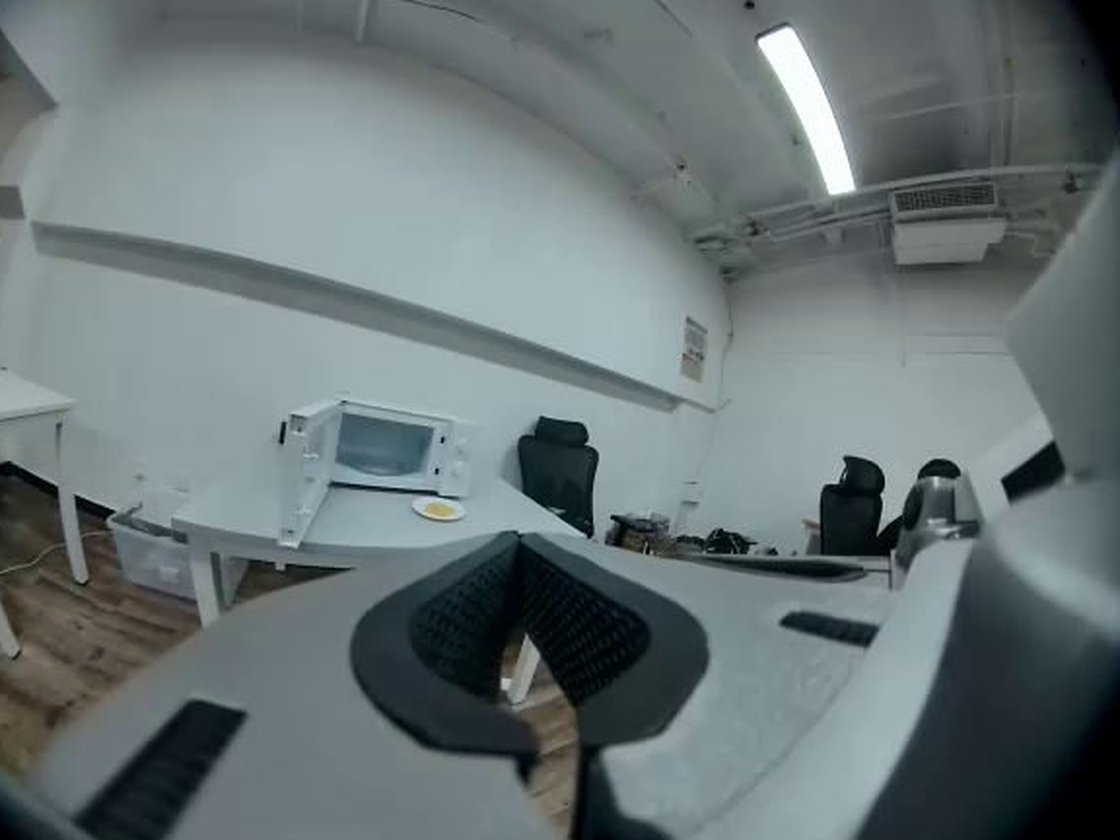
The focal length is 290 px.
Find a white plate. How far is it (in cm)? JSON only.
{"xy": [424, 504], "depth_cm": 78.8}
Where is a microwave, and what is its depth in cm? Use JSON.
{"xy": [368, 459], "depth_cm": 94.6}
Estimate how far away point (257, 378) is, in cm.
110.6
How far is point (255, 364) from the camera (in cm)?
109.9
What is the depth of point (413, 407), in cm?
149.2
